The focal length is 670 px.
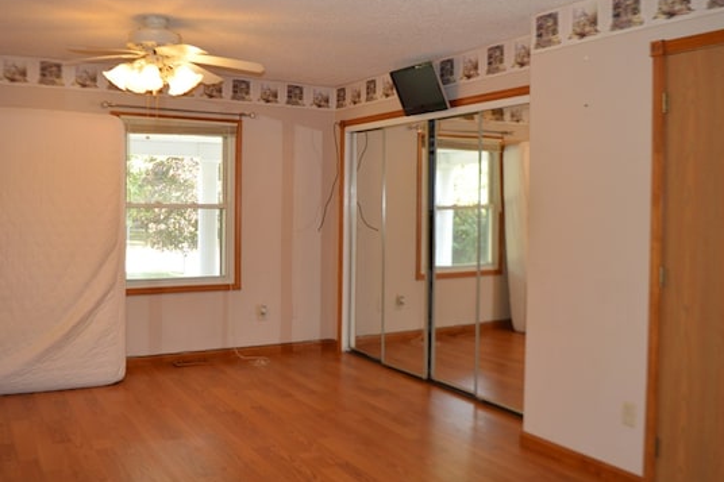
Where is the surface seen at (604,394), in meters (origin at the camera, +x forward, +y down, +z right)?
(3.46, 0.79, 1.25)

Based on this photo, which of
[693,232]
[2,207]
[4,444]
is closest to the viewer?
[693,232]

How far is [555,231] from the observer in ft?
12.2

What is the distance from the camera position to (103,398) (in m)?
4.63

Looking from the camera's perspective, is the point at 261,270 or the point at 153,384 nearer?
the point at 153,384

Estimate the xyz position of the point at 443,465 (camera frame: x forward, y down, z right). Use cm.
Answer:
(358, 119, 43)

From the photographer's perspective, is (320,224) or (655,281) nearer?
(655,281)

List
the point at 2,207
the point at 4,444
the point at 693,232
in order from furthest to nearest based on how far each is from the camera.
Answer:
the point at 2,207 → the point at 4,444 → the point at 693,232

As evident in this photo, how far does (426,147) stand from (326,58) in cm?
103

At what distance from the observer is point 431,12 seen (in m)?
3.69

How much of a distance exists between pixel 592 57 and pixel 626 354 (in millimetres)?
1535

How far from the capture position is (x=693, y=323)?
3.06 m

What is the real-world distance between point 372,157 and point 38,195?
2695 millimetres

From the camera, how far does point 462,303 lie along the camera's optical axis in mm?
4918

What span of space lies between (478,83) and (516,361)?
6.23ft

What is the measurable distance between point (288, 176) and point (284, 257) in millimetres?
746

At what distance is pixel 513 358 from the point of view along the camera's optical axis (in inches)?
177

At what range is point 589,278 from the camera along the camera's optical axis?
3526 mm

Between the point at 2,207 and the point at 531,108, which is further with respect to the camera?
the point at 2,207

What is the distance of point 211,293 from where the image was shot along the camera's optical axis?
5.80 m

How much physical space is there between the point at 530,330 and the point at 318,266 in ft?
9.19

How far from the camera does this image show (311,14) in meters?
3.74

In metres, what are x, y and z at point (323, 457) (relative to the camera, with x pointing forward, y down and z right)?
(3.66, 1.18, -0.21)
